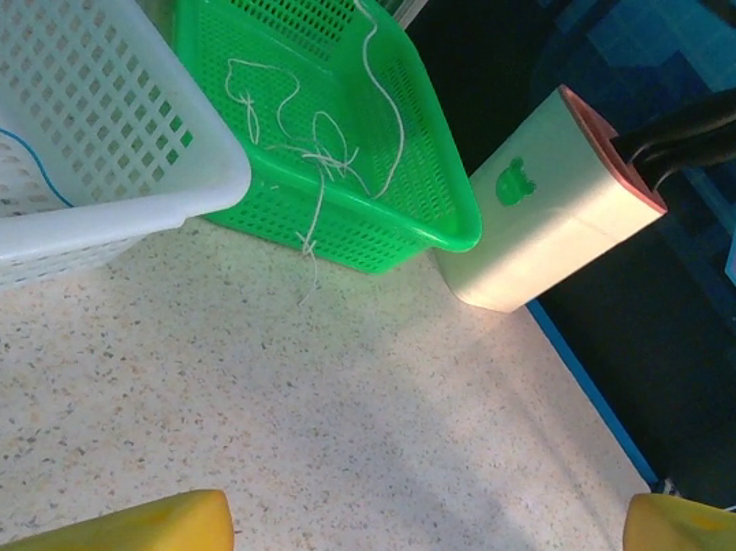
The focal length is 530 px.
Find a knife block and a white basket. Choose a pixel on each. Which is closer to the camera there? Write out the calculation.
Knife block: at (560, 198), depth ≈ 47.8 cm
White basket: at (83, 81), depth ≈ 29.7 cm
Compare the depths: 29.7 < 47.8
Answer: white basket
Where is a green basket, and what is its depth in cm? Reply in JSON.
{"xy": [307, 37], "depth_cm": 60.0}
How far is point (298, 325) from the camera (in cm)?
39.3
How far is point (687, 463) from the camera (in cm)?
66.1
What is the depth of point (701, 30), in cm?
56.3
